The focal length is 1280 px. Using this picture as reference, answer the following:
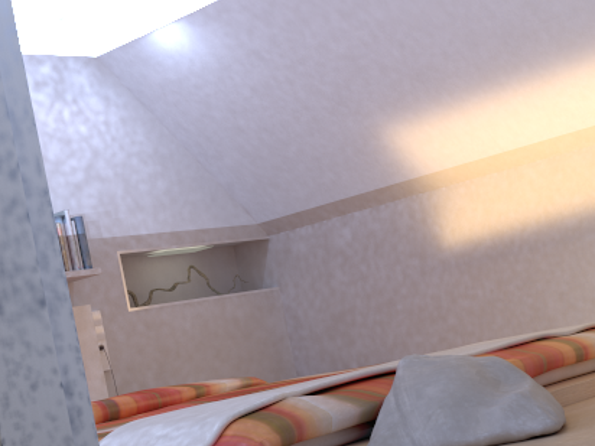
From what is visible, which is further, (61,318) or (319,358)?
(319,358)

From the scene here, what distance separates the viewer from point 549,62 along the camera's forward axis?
5371 millimetres

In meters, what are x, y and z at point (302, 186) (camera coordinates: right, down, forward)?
(0.03, -0.18, 6.66)

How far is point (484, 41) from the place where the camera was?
543 cm

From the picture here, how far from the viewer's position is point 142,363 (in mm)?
6333

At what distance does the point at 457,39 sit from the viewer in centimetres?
549

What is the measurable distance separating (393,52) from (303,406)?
9.72ft

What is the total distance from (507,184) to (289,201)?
1320 mm

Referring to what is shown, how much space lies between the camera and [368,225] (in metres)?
6.58

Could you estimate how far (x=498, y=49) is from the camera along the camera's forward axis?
5436 mm

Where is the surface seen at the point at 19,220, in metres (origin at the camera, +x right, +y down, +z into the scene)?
(-0.24, 0.00, 1.15)

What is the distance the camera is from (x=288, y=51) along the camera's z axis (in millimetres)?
5961

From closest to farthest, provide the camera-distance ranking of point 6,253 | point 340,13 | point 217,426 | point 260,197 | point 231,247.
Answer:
point 6,253 < point 217,426 < point 340,13 < point 260,197 < point 231,247

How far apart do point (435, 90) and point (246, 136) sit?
3.86 ft

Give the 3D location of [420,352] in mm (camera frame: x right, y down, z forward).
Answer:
(619, 652, 6394)

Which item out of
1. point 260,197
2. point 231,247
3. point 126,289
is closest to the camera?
point 126,289

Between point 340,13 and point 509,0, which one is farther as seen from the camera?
point 340,13

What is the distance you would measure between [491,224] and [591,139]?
690 mm

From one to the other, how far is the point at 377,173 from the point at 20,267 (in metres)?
5.25

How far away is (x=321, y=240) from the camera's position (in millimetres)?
6826

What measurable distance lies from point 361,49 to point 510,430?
3168 millimetres

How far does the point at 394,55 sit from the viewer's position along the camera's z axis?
571 cm
